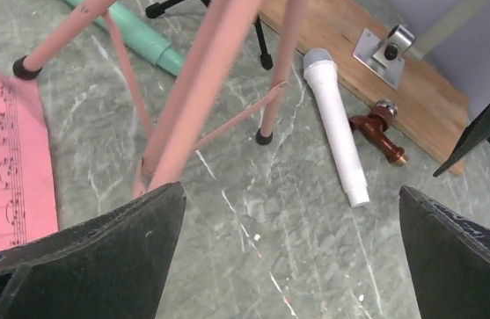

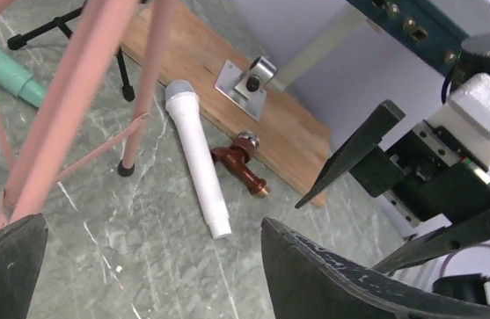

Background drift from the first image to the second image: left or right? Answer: Left
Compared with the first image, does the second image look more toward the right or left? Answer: Right
